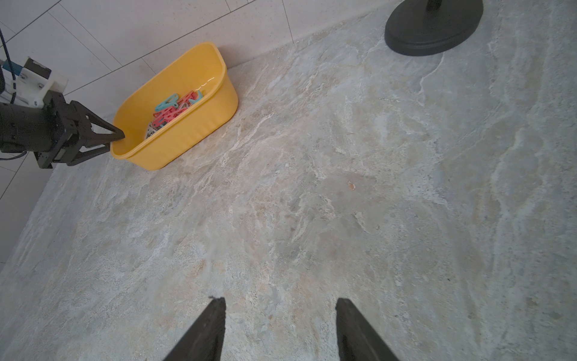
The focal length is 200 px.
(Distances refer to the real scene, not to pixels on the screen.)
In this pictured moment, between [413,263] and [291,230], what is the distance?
0.127 metres

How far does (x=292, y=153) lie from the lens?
293mm

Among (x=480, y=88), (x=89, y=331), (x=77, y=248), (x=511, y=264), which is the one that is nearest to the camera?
(x=511, y=264)

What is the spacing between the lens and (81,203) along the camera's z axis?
0.462m

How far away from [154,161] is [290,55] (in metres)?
0.316

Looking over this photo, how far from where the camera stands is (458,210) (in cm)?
19.5

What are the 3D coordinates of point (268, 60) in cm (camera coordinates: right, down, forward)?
(-2.3, -24.0, 40.1)

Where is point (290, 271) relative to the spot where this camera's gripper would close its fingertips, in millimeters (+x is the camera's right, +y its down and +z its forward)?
(11, 35, 136)

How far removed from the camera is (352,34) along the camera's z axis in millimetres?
346

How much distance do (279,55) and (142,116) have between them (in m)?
0.322

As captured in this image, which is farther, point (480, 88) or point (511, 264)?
point (480, 88)

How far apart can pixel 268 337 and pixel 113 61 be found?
0.630 metres

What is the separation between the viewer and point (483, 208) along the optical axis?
188mm

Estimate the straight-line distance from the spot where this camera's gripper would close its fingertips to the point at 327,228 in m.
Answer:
0.149

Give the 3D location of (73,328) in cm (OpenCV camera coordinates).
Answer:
(-33.1, 20.4, 32.2)

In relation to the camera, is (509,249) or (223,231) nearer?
(509,249)

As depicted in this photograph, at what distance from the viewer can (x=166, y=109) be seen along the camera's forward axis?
1.401 ft

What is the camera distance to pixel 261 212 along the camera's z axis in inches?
10.82

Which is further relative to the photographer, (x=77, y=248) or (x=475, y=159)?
(x=77, y=248)

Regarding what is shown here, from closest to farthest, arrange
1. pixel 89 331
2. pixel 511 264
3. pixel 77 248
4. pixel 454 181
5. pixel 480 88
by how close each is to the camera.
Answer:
pixel 511 264 < pixel 454 181 < pixel 480 88 < pixel 89 331 < pixel 77 248

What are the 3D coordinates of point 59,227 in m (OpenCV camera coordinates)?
(-0.502, 0.077, 0.459)

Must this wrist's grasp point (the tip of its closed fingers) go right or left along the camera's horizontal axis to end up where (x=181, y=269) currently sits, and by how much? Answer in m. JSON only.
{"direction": "left", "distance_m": 0.140}

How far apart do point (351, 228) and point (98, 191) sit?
54.2cm

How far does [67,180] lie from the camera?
529 millimetres

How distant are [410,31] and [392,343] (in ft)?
1.162

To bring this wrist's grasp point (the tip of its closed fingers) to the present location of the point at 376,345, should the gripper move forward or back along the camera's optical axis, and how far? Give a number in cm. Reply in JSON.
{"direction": "back", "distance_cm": 2.9}

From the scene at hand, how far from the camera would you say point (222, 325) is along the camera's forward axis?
0.089 metres
